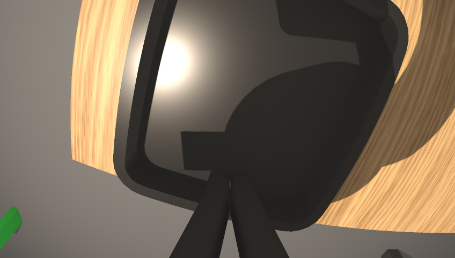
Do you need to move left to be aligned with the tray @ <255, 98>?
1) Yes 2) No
2
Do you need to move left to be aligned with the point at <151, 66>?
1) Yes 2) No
1
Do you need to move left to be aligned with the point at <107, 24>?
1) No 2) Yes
2
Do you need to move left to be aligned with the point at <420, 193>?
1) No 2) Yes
1
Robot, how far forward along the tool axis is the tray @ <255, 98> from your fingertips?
1.7 centimetres
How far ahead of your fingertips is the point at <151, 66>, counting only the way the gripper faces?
1.8 centimetres
